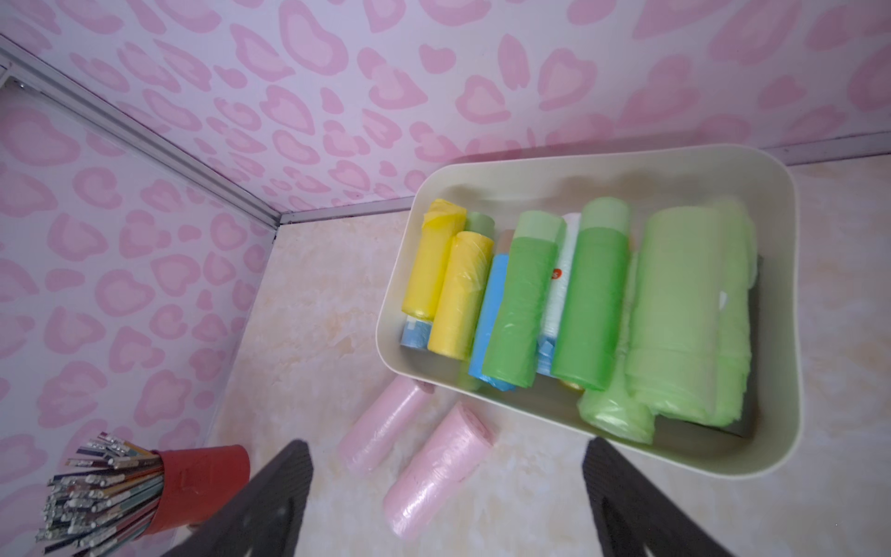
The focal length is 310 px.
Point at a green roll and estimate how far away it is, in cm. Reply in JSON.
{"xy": [592, 310], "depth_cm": 24.5}
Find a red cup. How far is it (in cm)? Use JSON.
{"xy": [205, 474], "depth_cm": 43.1}
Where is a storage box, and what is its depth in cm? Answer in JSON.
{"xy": [657, 180], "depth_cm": 32.4}
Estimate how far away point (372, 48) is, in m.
0.322
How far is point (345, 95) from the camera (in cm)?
38.2
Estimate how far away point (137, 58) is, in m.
0.393
